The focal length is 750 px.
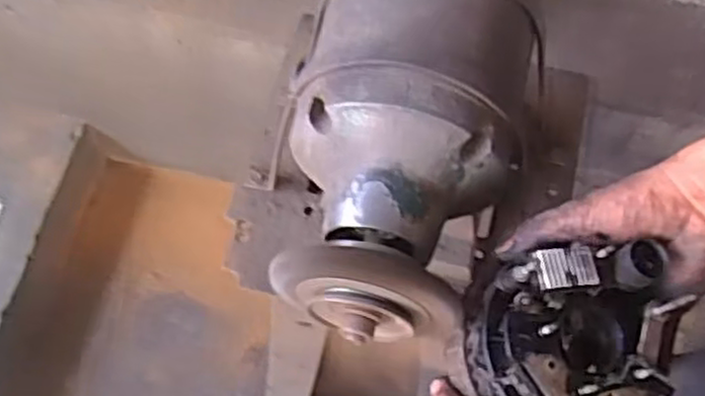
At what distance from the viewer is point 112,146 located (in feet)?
4.951

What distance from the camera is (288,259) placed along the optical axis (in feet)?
1.543

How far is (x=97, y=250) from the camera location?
147.1cm

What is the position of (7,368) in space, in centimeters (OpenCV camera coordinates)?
(-62.4, 30.8, 136.2)

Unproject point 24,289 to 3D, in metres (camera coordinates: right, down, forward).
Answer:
(-0.600, 0.167, 1.382)

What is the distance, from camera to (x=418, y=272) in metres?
0.462

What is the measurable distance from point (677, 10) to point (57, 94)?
1.059m

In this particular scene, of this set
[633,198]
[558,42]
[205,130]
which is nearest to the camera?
[633,198]

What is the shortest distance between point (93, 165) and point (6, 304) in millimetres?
323

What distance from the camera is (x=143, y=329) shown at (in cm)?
138.0

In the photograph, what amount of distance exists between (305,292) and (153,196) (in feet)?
3.720

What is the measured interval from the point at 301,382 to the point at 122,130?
2.200 feet

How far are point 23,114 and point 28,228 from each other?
0.767 ft

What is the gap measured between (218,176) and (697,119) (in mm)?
925

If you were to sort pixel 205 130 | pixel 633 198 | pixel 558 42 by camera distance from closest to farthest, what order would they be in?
pixel 633 198
pixel 558 42
pixel 205 130

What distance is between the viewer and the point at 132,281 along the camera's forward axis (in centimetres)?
146.5

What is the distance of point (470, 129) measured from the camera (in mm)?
486

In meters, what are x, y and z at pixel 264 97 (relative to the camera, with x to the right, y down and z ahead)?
(-0.138, -0.158, 1.188)

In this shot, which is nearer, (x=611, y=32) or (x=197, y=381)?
(x=611, y=32)

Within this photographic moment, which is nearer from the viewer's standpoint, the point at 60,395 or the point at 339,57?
the point at 339,57

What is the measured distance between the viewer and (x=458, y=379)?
0.485 metres

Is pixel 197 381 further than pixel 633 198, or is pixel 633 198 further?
pixel 197 381

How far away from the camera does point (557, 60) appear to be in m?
1.041
